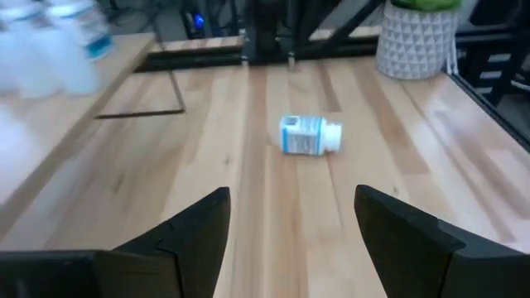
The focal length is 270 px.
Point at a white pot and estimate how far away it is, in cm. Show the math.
Location: (417, 33)
Opposite edges: (379, 38), (449, 47)
Apparent size = sqrt((449 - 379)^2 + (47 - 38)^2) = 71 px
True size ≈ 12.4 cm
Depth = focal length * true size / apparent size = 270 * 12.4 / 71 = 47.2 cm
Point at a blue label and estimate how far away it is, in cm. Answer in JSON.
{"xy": [309, 135], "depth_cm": 36.6}
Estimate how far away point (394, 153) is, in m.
0.39
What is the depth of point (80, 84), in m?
0.27
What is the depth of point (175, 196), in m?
0.36
